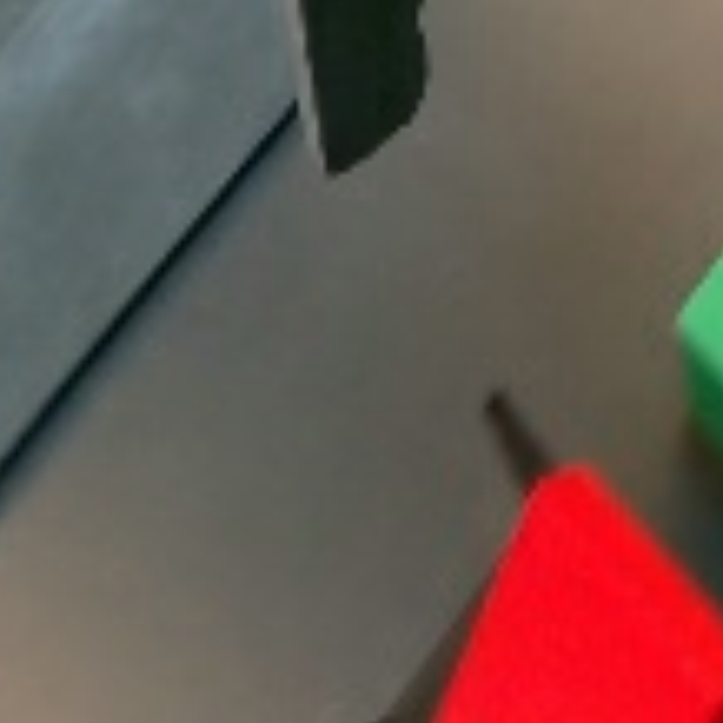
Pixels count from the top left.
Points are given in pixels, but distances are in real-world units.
### distance from the spot at (135, 116) to the spot at (480, 447)? No need to be exact.
~17 centimeters

### what depth is the spot at (480, 447) at
No need to be exact.
~36 centimeters

### Please compare the spot at (135, 116) and the spot at (341, 646) and say which is nearer to the camera.
the spot at (341, 646)

